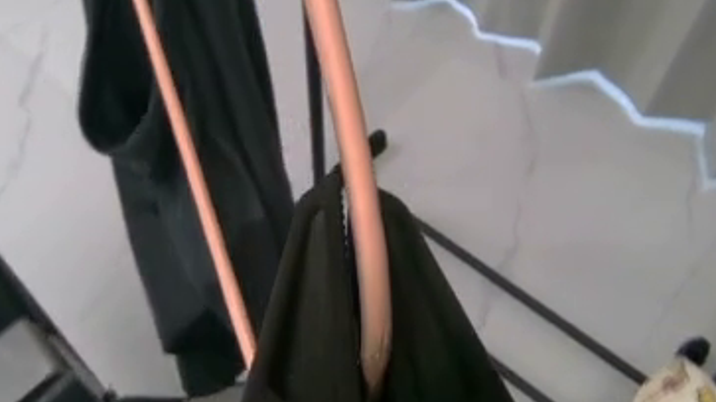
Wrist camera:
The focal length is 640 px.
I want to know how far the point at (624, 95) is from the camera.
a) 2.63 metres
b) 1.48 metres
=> b
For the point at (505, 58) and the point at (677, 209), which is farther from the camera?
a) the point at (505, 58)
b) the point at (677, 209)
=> a
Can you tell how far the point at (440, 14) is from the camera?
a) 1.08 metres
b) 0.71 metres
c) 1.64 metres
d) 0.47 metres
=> c
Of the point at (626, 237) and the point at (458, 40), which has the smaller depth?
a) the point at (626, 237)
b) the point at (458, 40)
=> a
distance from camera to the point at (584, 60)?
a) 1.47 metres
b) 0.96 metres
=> a
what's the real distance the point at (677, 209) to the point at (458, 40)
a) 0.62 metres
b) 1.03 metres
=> a
